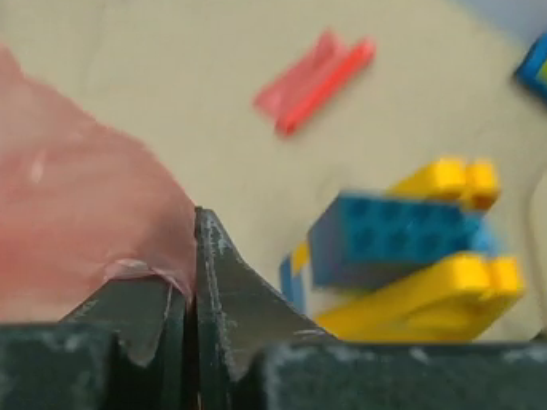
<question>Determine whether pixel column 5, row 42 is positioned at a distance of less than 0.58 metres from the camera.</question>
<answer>Yes.</answer>
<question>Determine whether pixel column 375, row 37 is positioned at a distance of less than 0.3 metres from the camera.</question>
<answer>No.</answer>
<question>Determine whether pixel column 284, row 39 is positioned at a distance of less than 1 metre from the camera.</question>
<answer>Yes.</answer>
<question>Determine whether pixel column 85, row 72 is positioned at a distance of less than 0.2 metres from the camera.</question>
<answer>No.</answer>
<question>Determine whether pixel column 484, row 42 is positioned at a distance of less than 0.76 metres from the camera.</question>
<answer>Yes.</answer>
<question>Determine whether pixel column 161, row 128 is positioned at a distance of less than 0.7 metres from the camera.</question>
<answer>Yes.</answer>
